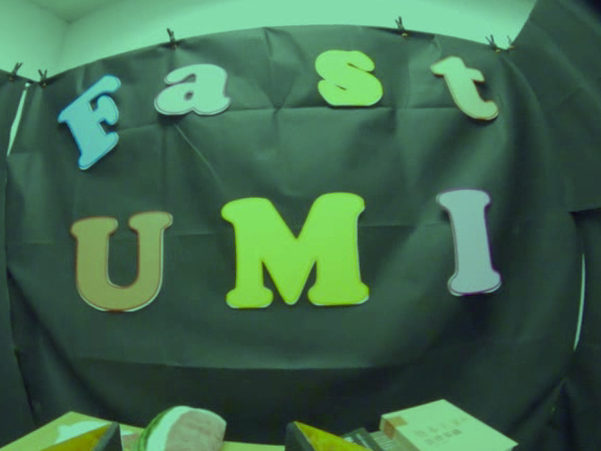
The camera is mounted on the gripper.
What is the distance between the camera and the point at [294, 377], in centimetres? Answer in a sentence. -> The depth of the point at [294, 377] is 74.2 centimetres.
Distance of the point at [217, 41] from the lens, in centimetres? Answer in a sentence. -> The distance between the camera and the point at [217, 41] comes out to 97.4 centimetres.
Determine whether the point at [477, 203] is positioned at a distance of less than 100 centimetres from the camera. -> Yes
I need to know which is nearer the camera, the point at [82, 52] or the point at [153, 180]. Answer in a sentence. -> Between the point at [82, 52] and the point at [153, 180], the one closer to the camera is the point at [153, 180].
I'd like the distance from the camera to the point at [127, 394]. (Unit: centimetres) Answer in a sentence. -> The photo places the point at [127, 394] at a depth of 71.9 centimetres.
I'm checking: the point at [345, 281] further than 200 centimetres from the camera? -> No
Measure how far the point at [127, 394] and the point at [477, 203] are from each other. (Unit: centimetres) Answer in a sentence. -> The straight-line distance between the point at [127, 394] and the point at [477, 203] is 113.5 centimetres.
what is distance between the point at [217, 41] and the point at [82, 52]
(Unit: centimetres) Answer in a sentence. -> The straight-line distance between the point at [217, 41] and the point at [82, 52] is 64.6 centimetres.
